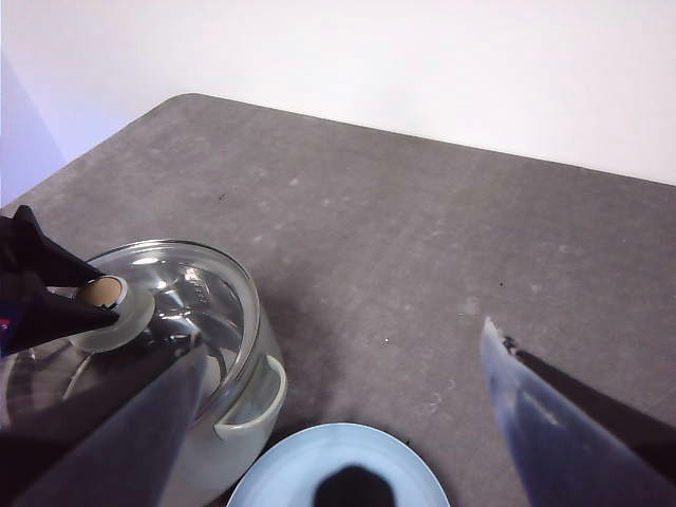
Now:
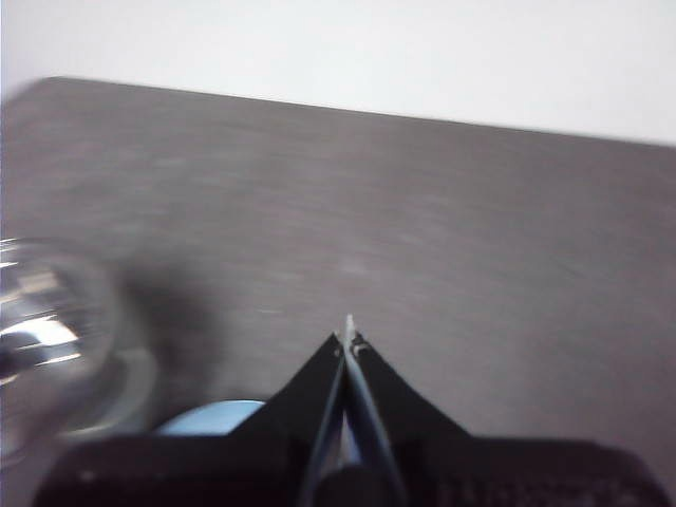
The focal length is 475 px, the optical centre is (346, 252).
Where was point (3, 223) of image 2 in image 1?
[145, 223]
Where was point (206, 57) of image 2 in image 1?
[334, 86]
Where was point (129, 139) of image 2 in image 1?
[257, 157]
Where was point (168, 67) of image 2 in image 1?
[297, 92]
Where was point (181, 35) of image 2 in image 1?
[314, 64]
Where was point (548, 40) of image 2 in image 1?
out of view
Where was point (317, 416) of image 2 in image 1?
on the gripper
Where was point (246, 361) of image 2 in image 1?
[361, 385]
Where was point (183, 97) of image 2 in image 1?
[307, 121]
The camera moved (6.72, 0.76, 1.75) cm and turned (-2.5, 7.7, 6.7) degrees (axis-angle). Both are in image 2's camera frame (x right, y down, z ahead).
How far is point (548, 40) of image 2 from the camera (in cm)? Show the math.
Match in image 1: out of view, so can't triangulate
Depth by eye ≈ 66.2 cm
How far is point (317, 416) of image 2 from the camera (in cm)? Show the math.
Match in image 1: it moves with the camera, so can't triangulate
Depth by eye ≈ 8.5 cm
